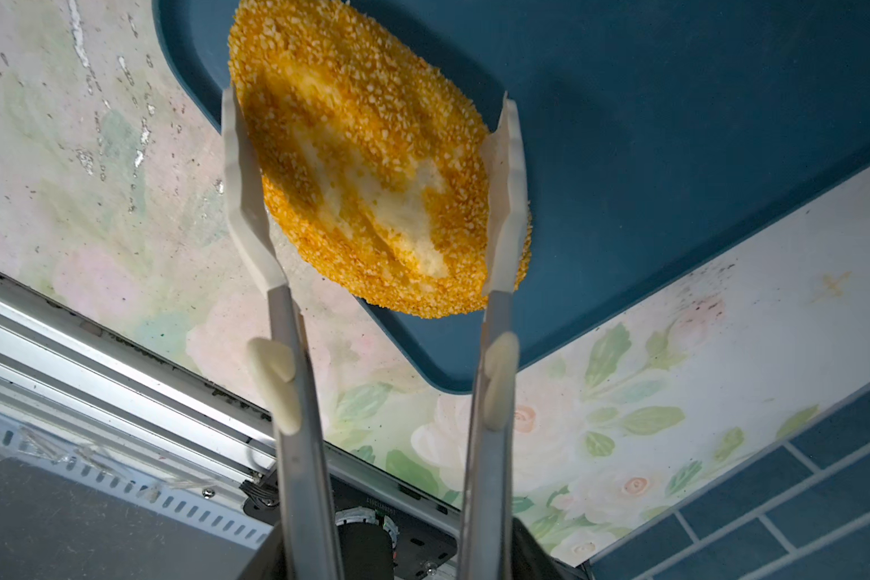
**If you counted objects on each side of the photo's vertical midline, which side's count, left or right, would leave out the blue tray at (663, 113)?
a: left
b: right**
a

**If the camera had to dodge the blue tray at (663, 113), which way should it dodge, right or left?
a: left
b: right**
a

